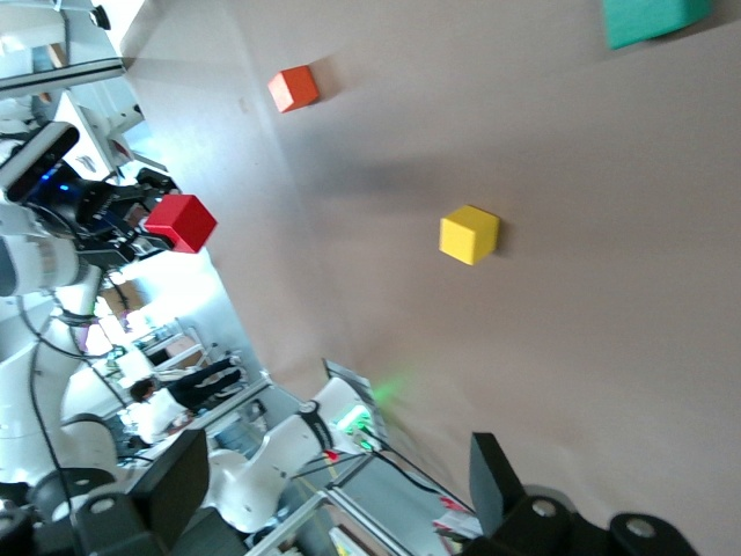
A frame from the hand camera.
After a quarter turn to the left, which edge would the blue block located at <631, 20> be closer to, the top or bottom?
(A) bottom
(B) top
(B) top
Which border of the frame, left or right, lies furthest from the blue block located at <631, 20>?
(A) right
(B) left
(B) left
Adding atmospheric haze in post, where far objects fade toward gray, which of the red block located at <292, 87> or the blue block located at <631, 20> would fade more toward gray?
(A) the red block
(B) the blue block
(A) the red block
